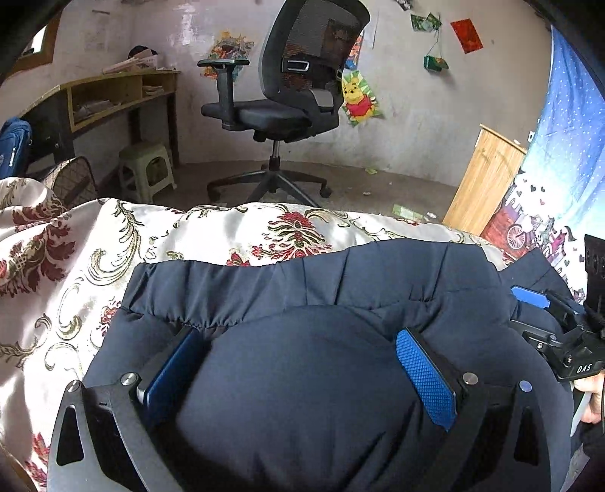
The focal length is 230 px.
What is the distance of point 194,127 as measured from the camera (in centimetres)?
131.0

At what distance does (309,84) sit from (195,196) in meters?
0.848

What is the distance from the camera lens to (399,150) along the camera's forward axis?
1658 millimetres

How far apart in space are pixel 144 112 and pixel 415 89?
6.647ft

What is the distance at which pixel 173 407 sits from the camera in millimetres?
70

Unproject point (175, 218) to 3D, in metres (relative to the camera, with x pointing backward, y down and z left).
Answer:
(-0.266, -0.058, 0.159)

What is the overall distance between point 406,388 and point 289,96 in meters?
0.791

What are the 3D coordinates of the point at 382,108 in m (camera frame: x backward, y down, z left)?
(-1.393, -1.171, -0.633)

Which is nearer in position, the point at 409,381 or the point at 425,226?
the point at 409,381

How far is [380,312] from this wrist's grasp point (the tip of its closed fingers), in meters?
0.050

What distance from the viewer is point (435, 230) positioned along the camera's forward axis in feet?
1.103

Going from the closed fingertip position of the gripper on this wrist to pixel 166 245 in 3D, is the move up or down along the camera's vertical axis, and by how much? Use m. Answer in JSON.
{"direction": "up", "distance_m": 0.056}

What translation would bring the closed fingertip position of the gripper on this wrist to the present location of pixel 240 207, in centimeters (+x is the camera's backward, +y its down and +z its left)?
(-16.8, -11.0, 7.8)

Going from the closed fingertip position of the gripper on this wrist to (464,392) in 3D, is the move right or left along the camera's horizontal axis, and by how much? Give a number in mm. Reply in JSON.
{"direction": "right", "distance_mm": 56}

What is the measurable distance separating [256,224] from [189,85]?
1554 mm

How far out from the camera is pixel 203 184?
127.0 centimetres

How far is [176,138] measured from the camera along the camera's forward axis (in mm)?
1318

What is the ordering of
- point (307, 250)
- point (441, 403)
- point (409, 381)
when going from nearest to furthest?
point (441, 403)
point (409, 381)
point (307, 250)

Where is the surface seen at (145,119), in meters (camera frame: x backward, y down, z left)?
(-1.137, -1.016, 1.086)

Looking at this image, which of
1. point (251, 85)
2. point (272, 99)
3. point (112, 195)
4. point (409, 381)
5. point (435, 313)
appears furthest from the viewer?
point (251, 85)

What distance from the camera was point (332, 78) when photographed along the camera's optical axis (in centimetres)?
67.0

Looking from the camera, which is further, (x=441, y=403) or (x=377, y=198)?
(x=377, y=198)

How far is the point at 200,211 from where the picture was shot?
0.899ft

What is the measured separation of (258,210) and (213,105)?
750 millimetres

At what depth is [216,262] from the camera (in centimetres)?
23.1

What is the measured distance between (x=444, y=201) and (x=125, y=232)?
203.4 centimetres
